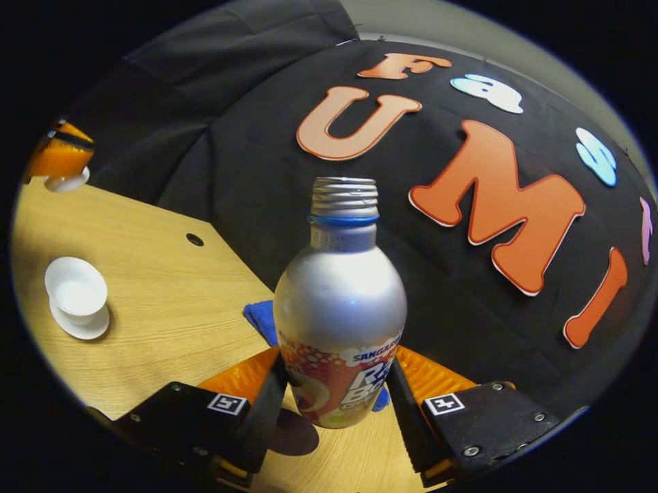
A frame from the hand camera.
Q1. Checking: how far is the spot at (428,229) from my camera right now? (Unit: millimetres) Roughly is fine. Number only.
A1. 401

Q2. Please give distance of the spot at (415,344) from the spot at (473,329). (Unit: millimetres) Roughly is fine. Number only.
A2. 132

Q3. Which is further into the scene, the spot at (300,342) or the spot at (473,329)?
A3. spot at (473,329)

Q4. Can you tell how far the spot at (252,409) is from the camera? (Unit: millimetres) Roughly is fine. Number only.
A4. 63

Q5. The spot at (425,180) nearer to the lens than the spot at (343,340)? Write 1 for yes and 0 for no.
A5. 0

